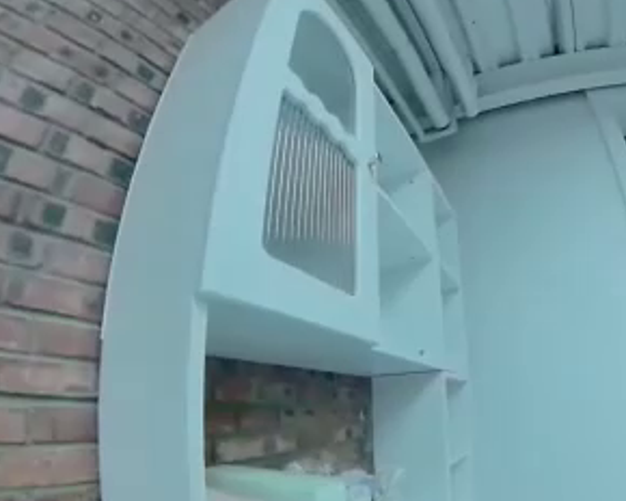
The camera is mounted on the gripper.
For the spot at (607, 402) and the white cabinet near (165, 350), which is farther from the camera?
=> the spot at (607, 402)
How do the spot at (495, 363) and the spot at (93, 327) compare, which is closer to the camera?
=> the spot at (93, 327)
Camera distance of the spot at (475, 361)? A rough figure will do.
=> 117 cm
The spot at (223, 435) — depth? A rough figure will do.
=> 56 cm
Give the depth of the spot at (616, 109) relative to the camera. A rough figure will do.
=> 136 cm
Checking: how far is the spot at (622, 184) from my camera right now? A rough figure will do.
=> 113 cm
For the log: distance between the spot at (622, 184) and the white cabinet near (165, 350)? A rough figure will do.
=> 178 cm
